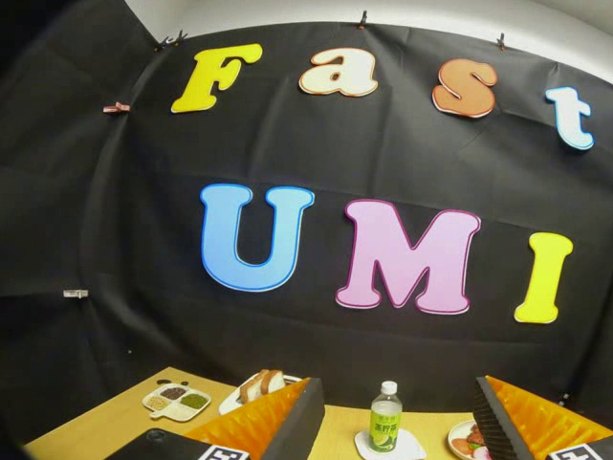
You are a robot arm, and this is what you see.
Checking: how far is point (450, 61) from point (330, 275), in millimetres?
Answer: Around 909mm.
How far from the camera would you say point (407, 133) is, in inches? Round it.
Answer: Around 33in.
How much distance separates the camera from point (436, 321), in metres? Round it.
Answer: Around 0.77m.
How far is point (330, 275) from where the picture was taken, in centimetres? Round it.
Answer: Around 84cm.
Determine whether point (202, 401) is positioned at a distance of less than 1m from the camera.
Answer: Yes.
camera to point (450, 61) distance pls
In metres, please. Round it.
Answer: Around 0.86m.
